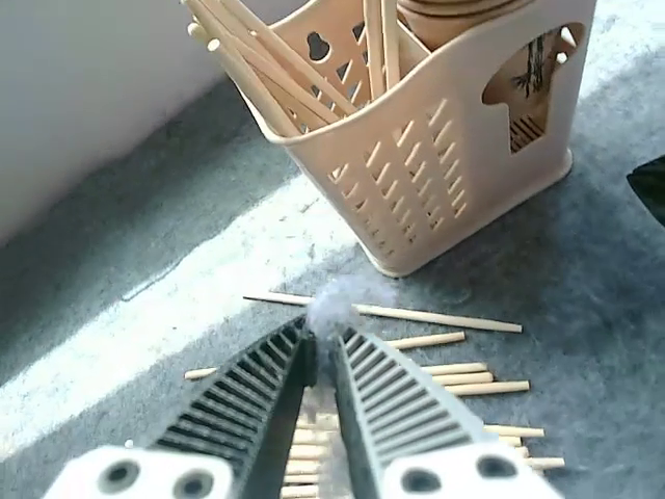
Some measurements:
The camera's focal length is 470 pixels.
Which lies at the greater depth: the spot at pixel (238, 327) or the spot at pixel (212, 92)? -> spot at pixel (212, 92)
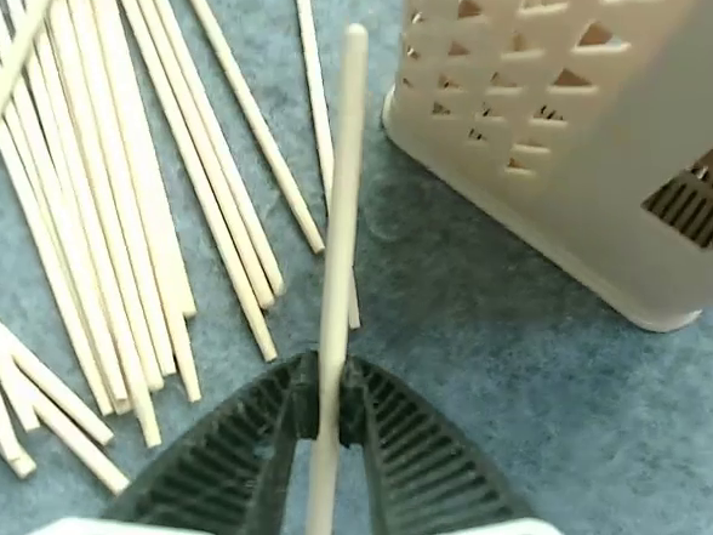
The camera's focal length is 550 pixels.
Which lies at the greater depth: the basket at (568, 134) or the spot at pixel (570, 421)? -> spot at pixel (570, 421)
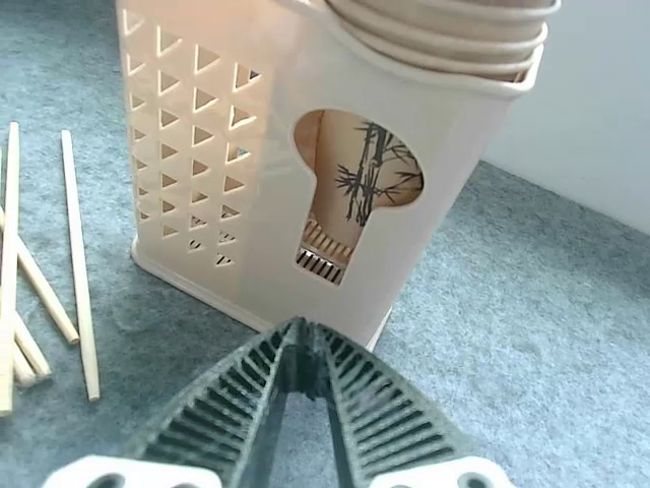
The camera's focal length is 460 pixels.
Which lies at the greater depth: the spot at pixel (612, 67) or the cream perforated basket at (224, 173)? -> spot at pixel (612, 67)
